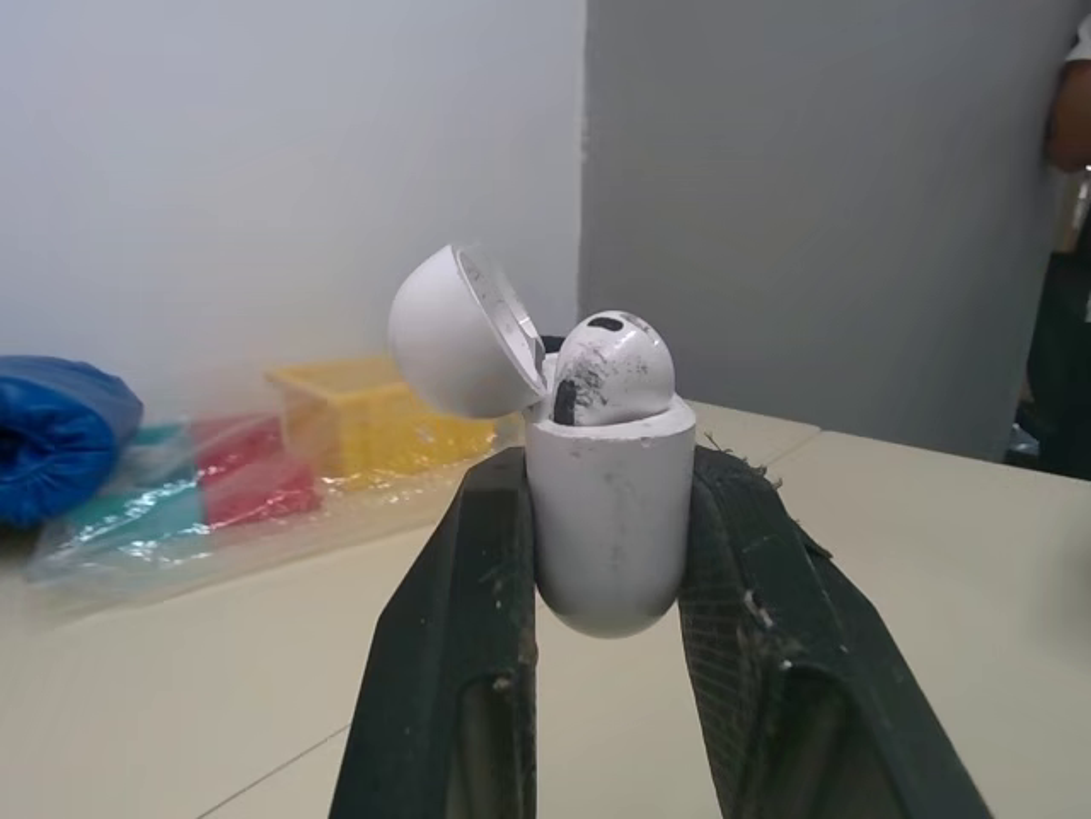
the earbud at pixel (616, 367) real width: 1.3 centimeters
